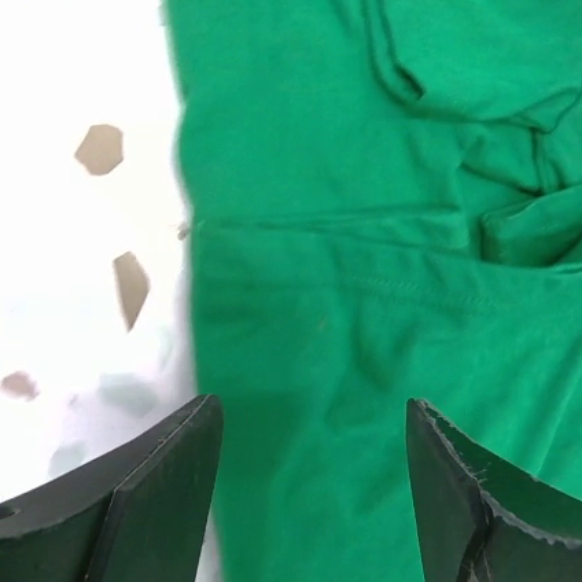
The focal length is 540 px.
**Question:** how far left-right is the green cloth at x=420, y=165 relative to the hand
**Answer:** Right: 1.5 inches

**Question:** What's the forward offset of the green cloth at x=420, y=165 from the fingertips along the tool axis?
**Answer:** 4.0 inches

